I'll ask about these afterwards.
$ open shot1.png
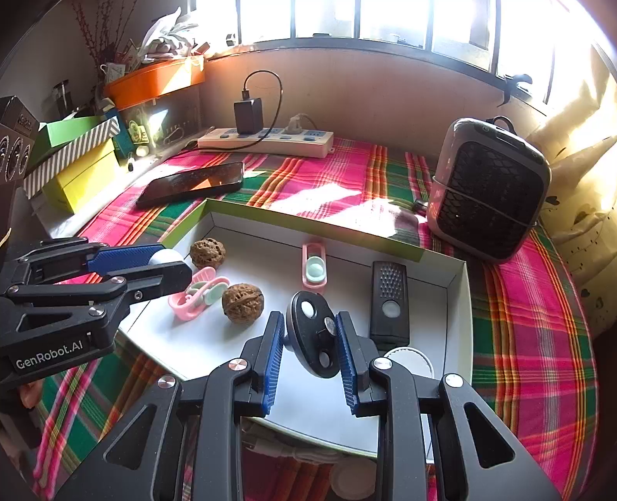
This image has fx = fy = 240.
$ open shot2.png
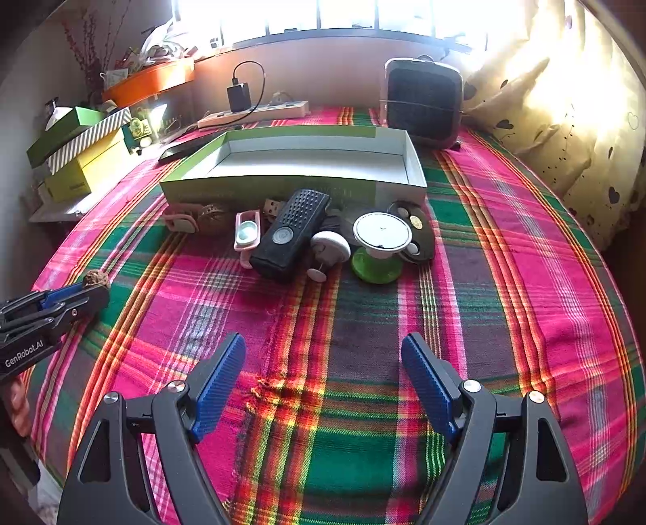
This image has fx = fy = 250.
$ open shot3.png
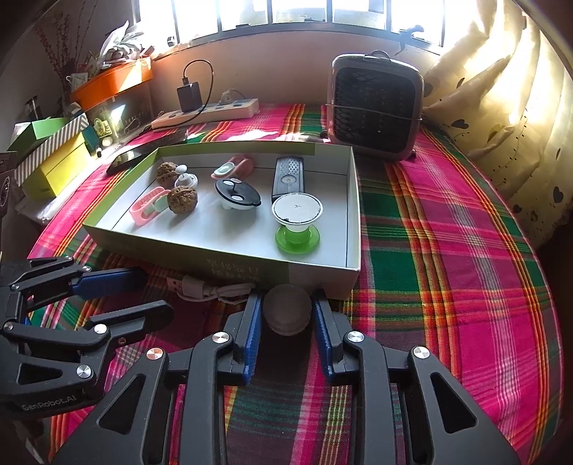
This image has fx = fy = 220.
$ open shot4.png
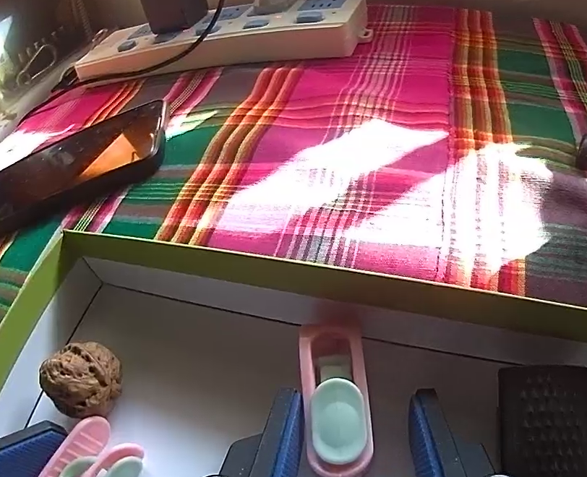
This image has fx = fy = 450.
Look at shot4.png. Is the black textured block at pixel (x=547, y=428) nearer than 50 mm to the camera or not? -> no
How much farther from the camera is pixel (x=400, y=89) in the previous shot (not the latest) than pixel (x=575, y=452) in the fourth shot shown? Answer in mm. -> 92
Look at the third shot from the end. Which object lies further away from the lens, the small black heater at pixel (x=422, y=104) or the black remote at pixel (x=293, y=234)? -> small black heater
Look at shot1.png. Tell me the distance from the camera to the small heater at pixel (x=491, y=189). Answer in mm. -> 160
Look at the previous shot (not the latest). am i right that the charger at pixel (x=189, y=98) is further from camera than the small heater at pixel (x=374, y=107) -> yes
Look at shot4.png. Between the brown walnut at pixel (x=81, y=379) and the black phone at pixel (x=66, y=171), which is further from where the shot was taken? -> black phone
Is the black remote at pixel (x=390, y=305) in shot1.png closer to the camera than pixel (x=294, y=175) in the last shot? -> yes
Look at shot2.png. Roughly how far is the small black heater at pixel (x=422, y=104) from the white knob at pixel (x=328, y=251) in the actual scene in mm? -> 270
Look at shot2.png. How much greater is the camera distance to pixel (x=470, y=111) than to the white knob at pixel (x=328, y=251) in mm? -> 255
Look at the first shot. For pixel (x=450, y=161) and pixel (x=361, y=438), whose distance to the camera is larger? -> pixel (x=450, y=161)
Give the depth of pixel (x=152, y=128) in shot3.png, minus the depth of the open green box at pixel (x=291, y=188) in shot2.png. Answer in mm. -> 227
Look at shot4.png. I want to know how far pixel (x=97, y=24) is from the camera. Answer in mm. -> 495
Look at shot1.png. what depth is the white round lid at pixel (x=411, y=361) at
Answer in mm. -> 111
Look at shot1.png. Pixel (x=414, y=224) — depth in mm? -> 245
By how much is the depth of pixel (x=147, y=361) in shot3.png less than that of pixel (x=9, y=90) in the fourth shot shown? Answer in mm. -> 357
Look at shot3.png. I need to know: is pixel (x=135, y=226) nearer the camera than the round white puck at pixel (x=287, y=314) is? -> no
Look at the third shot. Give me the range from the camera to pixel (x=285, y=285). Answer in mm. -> 124
